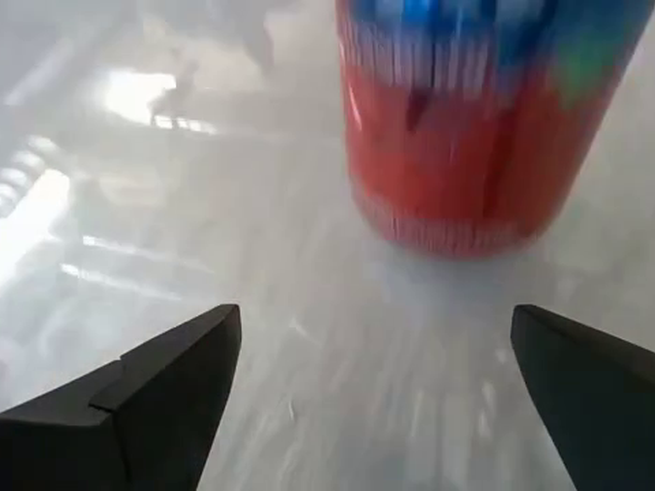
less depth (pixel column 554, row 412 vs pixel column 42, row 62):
Pixel column 554, row 412.
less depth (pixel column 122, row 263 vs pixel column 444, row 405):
Pixel column 444, row 405.
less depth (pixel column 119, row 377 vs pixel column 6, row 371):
Pixel column 119, row 377.
